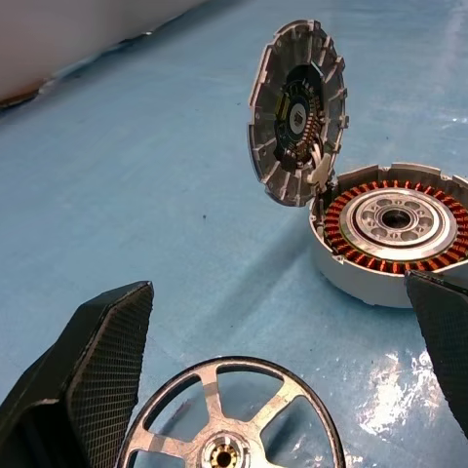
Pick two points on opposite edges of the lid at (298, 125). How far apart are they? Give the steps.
Physical span ≈ 9.1 cm
Edges: (298, 20), (298, 206)
Span in pixels = 206 - 20 = 186 px
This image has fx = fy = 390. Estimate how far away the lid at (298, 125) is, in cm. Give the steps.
Distance from the camera = focal length · physical span / span in pixels = 390 · 9.1 / 186 = 19.1 cm
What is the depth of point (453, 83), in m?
0.371
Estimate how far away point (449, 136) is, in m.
0.306
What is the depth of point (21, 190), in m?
0.343
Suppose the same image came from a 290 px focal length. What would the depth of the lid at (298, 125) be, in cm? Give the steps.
Distance from the camera = focal length · physical span / span in pixels = 290 · 9.1 / 186 = 14.2 cm
